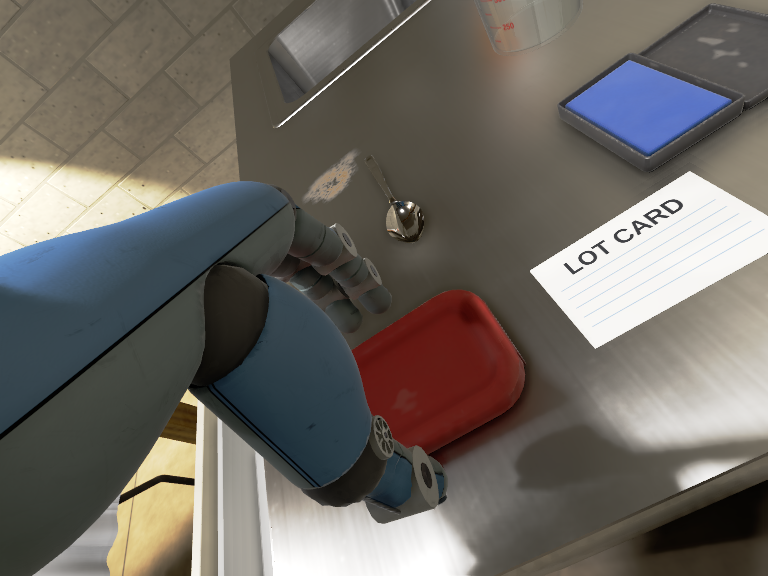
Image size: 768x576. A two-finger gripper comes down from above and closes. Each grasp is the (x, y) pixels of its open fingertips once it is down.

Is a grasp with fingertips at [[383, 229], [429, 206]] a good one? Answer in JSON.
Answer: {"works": true}

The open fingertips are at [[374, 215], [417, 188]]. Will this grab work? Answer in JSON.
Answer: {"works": true}

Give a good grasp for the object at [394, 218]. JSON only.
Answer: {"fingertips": [[381, 205], [402, 191]]}

